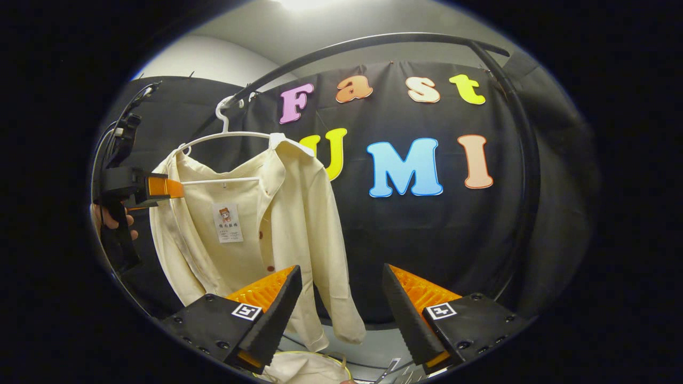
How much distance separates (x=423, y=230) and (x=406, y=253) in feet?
0.53

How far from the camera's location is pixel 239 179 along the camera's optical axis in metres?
0.27

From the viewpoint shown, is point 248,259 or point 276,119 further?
point 276,119

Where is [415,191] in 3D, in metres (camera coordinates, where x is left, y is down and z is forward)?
(-0.339, -0.025, 0.748)

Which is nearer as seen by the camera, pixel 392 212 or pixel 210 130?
pixel 392 212

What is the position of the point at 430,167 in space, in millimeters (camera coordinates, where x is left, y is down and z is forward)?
(-410, -154, 722)

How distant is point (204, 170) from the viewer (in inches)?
9.73

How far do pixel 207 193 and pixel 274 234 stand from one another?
16.9 cm

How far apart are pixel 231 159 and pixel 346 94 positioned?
918mm

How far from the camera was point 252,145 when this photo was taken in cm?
101.4

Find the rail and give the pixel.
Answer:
(525, 160)

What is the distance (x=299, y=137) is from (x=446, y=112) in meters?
0.85

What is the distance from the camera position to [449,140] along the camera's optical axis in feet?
2.24

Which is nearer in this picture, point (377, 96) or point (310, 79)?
point (377, 96)

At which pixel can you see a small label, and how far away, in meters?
(227,223), 0.271 meters

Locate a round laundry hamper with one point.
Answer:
[304,368]

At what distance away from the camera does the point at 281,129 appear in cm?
97.0

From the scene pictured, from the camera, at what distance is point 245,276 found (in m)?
0.29

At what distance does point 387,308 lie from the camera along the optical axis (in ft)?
2.69

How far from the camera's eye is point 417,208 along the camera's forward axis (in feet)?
2.46
